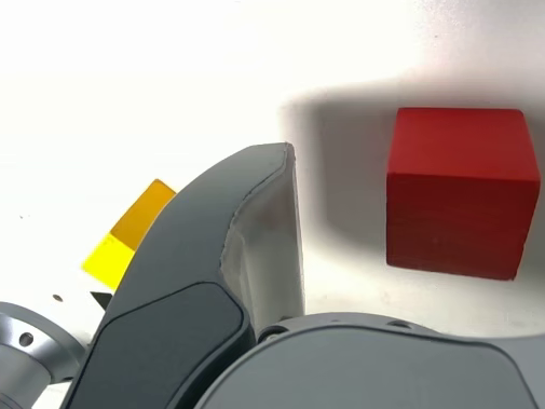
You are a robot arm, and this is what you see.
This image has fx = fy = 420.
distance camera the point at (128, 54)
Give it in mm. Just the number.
169
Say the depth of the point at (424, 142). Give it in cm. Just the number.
12.4
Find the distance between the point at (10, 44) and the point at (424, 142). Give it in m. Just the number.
0.180
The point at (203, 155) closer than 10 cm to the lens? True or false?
false
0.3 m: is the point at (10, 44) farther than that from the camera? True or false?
false
